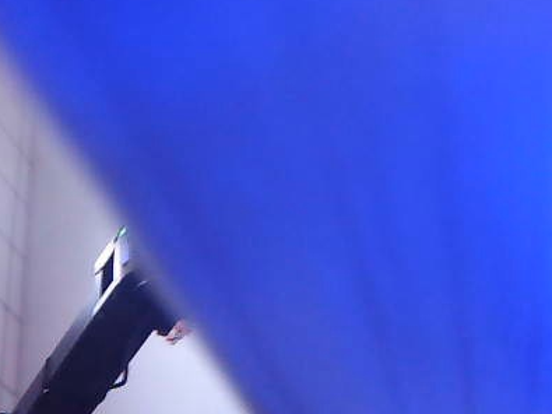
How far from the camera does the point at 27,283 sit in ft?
15.316

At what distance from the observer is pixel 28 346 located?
4.334m

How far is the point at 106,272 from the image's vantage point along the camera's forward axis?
52.6 cm

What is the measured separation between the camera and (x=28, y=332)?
439.8 cm

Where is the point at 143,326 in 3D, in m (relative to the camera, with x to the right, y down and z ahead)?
(-0.102, 0.092, 0.516)

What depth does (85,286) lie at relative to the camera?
462.1cm

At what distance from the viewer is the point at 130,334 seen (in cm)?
51.8

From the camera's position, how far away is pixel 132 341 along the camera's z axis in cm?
52.4

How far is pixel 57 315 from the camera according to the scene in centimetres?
447.3

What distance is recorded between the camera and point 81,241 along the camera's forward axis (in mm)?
4895
